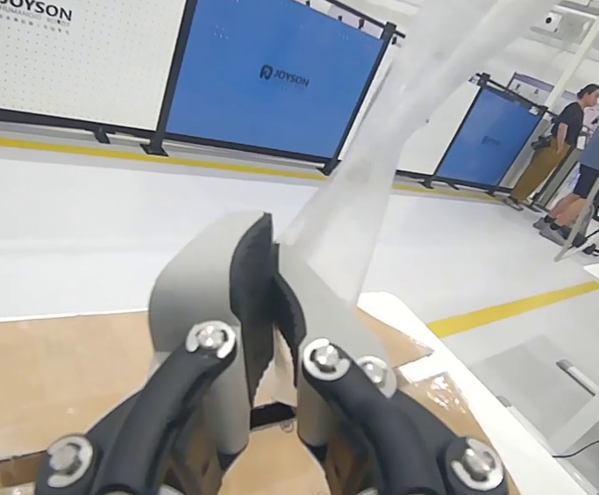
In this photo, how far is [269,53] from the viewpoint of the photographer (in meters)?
2.55

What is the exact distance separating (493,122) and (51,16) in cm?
383.1

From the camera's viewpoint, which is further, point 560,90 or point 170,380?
point 560,90

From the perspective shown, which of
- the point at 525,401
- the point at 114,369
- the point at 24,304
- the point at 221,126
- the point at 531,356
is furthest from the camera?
the point at 221,126

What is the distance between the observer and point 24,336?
0.774 feet

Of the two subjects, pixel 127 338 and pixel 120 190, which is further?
pixel 120 190

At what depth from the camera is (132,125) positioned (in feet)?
7.68

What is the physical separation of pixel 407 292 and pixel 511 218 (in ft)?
8.70

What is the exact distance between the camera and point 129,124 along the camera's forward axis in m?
2.32

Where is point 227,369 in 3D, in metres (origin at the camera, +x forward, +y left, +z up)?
(0.084, 0.014, -0.025)

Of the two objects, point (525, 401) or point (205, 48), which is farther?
point (205, 48)

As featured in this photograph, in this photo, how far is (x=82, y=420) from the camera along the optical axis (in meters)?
0.19

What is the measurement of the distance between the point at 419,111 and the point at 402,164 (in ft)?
12.86

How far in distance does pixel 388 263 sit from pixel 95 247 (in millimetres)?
1601

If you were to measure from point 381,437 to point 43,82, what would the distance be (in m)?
2.42

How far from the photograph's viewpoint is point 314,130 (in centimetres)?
309.4

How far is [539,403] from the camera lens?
188.3 cm

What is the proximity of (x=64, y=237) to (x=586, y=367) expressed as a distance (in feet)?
8.70

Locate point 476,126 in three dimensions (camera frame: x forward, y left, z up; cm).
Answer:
(408.2, -167.4, 114.5)

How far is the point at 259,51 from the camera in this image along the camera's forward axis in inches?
98.23

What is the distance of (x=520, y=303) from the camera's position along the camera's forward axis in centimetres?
269.6

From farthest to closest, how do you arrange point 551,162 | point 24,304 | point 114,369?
point 551,162 > point 24,304 > point 114,369

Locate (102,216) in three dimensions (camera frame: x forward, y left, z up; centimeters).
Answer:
(176.7, 86.1, 13.8)
